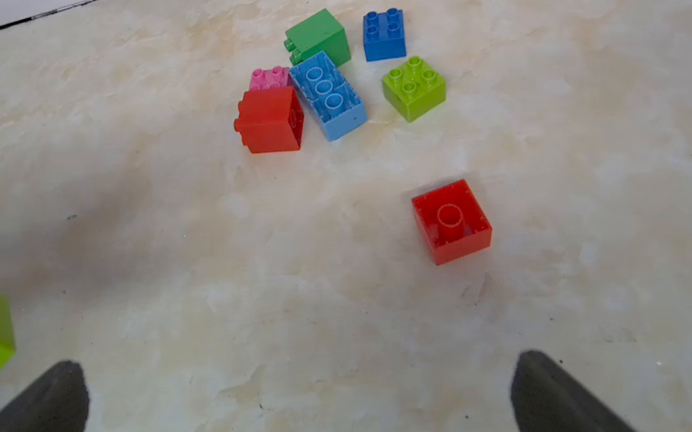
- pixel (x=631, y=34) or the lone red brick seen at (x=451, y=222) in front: the lone red brick seen at (x=451, y=222)
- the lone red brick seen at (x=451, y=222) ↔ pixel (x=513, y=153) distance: 7.1 cm
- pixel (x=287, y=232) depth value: 29.5 cm
